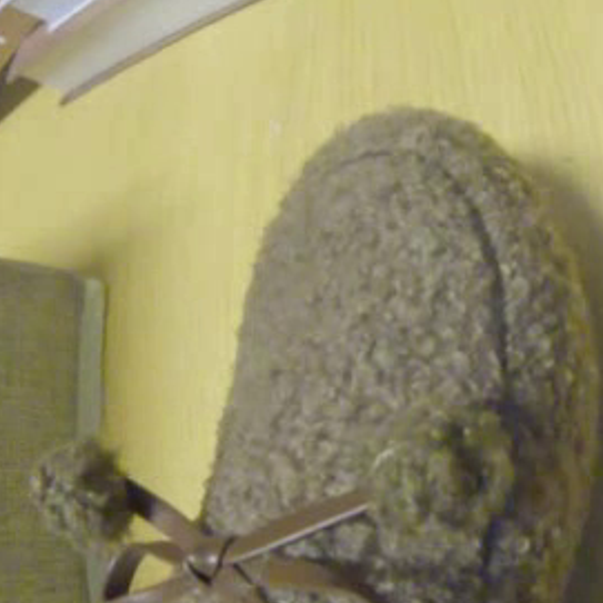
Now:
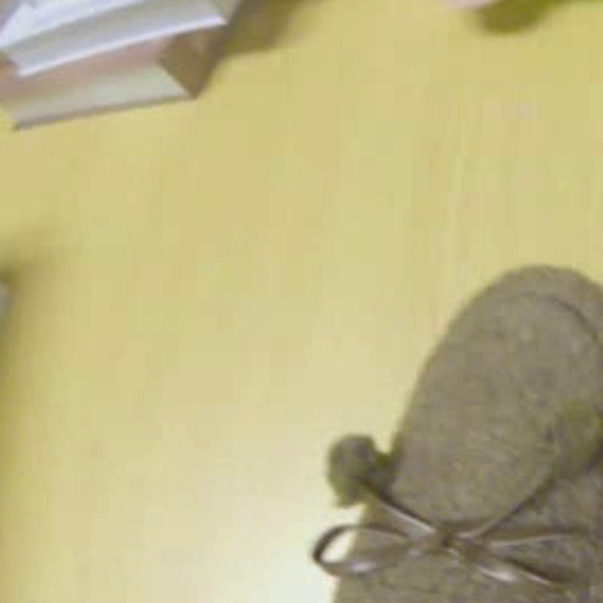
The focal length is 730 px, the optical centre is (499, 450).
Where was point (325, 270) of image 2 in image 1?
out of view
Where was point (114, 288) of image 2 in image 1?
[259, 233]
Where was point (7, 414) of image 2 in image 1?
[144, 450]
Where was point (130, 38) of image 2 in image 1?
out of view
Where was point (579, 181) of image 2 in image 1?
out of view
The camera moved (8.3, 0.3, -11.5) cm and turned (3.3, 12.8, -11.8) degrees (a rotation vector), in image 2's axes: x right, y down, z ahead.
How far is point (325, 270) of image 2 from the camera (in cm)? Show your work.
In image 1: out of view, so can't triangulate
Depth ≈ 30.1 cm
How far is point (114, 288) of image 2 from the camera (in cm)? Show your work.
In image 1: (259, 233)
Lens distortion: too large to triangulate
Depth ≈ 32.6 cm
